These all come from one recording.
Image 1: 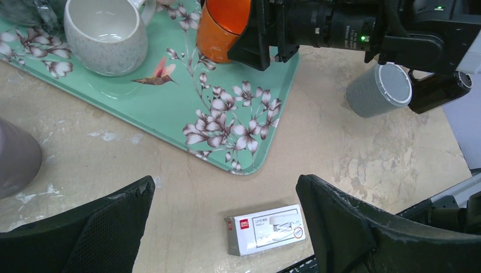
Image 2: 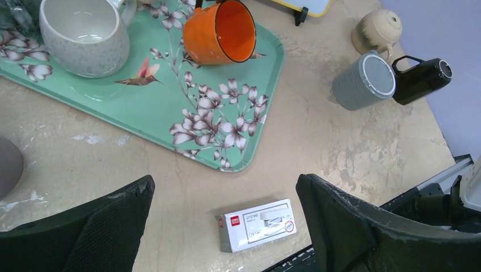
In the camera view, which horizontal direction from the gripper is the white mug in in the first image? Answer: left
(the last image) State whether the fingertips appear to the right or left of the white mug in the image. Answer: right
